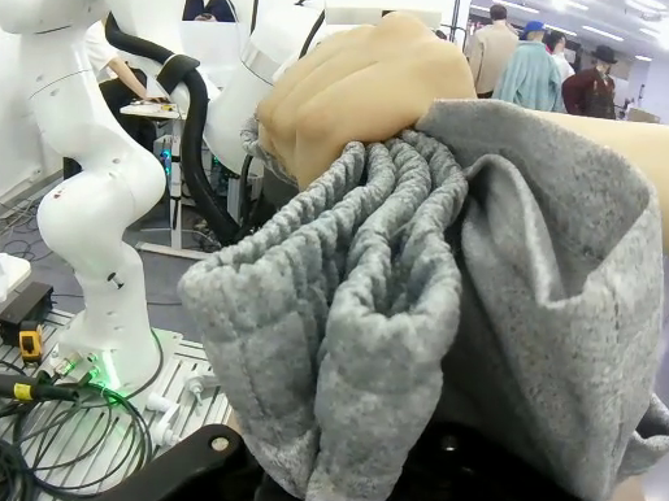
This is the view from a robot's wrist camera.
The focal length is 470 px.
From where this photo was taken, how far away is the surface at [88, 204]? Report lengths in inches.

Roughly 23.0 inches

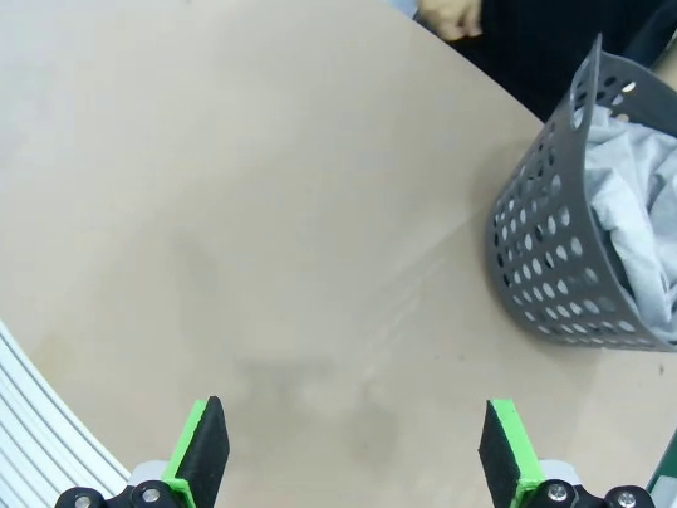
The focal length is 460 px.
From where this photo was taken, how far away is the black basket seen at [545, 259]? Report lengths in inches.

Roughly 12.8 inches

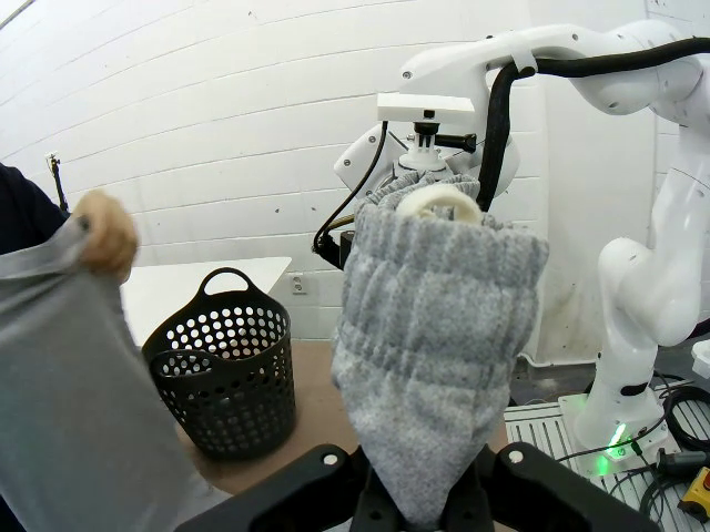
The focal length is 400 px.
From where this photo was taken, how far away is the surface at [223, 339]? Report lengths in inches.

Roughly 27.7 inches

